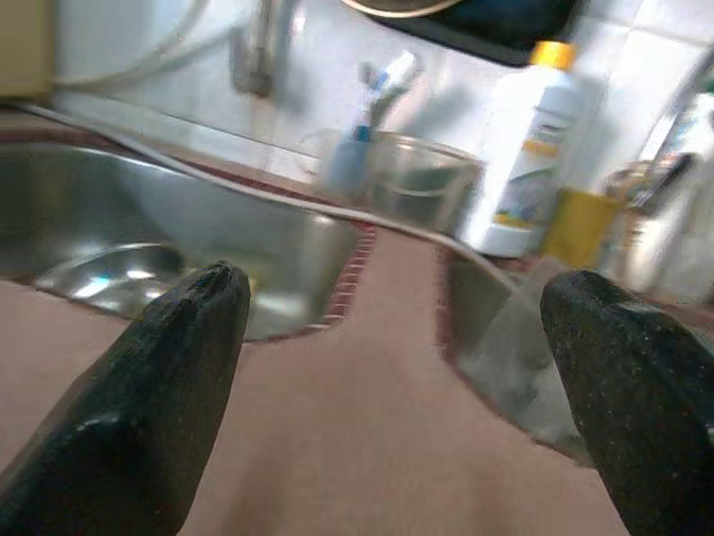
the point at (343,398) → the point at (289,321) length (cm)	34.3
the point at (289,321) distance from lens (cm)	54.1
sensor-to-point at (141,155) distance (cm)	54.4
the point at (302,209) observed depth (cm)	52.2
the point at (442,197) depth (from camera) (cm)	48.1
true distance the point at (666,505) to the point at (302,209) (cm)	48.1
